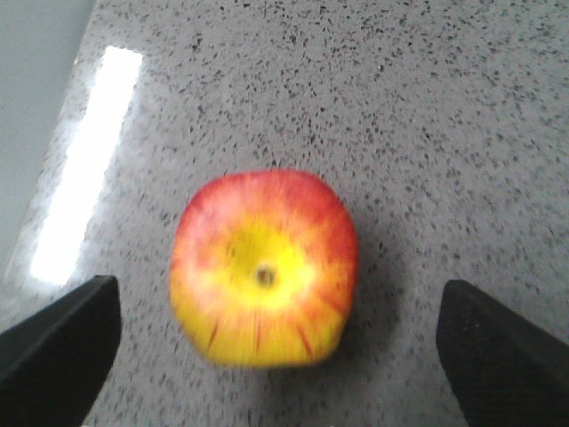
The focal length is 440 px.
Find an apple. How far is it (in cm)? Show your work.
Pixel: (263, 269)
Opposite edges: (259, 367), (267, 170)
Size in pixels = √((267 − 259)² + (367 − 170)²) = 197 px
Actual size ≈ 6.3 cm
Depth = focal length × actual size / size in pixels = 440 × 6.3 / 197 = 14.1 cm
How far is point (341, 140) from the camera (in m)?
0.212
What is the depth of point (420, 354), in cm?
20.0
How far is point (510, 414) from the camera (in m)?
0.080
